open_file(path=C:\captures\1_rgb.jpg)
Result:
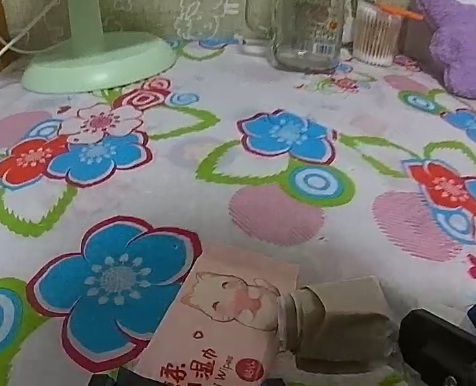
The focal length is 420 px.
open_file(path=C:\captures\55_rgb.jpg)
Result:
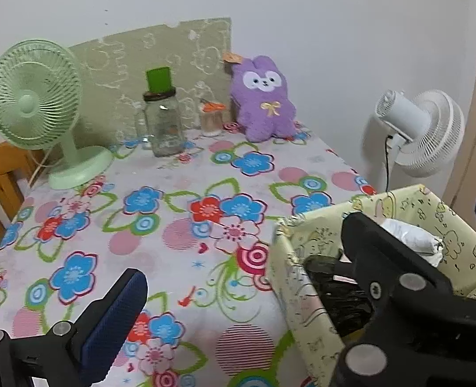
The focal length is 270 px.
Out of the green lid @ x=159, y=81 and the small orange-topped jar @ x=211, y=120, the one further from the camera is the small orange-topped jar.
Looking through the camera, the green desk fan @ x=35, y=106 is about three hundred sixty-one millimetres away.
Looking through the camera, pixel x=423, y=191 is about two hundred sixty-two millimetres away.
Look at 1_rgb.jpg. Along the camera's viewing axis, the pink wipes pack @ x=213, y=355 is one hundred nineteen millimetres out.
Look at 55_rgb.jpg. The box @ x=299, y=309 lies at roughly one hundred eighty-nine millimetres from the camera.
